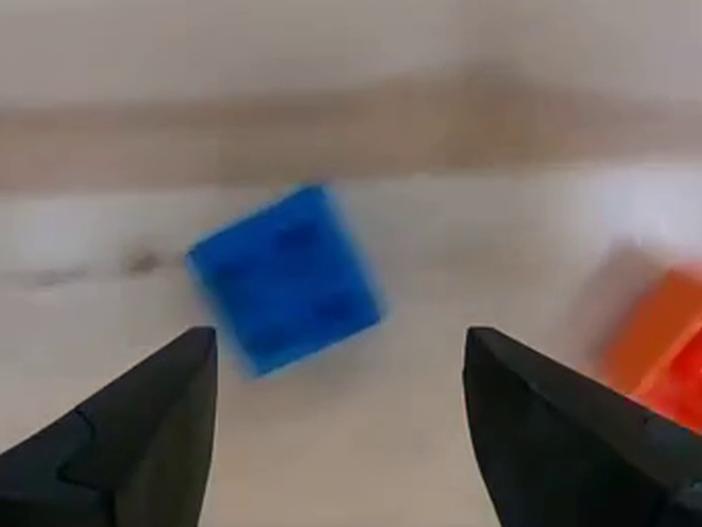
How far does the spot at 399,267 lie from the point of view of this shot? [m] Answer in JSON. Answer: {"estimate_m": 0.156}
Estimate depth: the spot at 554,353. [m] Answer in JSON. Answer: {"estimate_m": 0.161}
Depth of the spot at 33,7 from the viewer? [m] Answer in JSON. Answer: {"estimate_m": 0.141}
